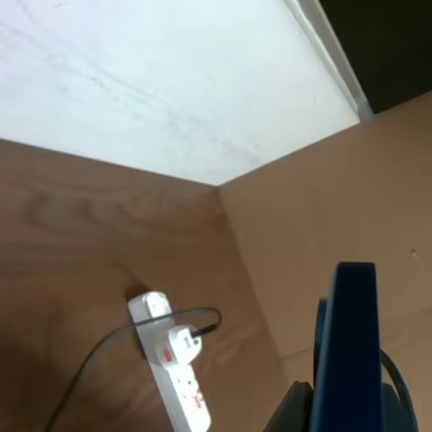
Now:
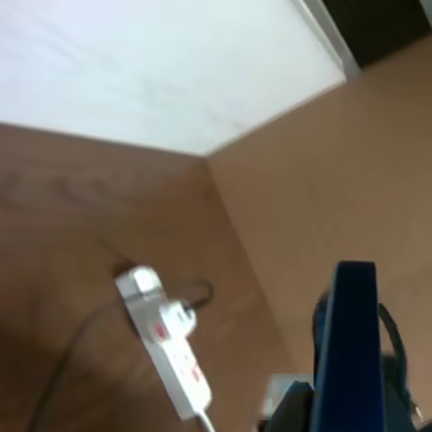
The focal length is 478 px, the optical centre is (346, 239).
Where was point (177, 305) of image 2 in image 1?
[185, 330]
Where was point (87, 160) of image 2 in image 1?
[110, 185]
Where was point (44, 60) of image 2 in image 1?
[85, 93]
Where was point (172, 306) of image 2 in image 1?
[179, 331]
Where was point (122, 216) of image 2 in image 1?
[138, 240]
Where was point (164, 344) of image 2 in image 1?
[170, 368]
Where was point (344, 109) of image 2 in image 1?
[357, 149]
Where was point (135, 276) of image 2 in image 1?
[147, 299]
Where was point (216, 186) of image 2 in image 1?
[226, 215]
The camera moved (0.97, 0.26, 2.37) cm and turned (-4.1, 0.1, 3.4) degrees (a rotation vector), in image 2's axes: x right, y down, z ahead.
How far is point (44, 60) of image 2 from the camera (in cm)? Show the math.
In image 1: (85, 93)
Lens distortion: too large to triangulate
Depth ~ 47.0 cm
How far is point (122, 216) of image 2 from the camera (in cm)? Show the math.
In image 1: (138, 240)
Lens distortion: small
With the camera's turn undone = (138, 240) rotated by (4.1, -0.1, -3.4) degrees = (136, 218)
Parallax in x = 136 - 122 = 14 px
Pixels from centre = 136 - 346 = -210 px
Depth = (focal length * move right - pixels from centre * move ahead) / parallax = (478 * 0.97 - (-210) * 2.37) / 14 = (463.66 - (-497.7)) / 14 = 961.36 / 14 = 68.7 cm
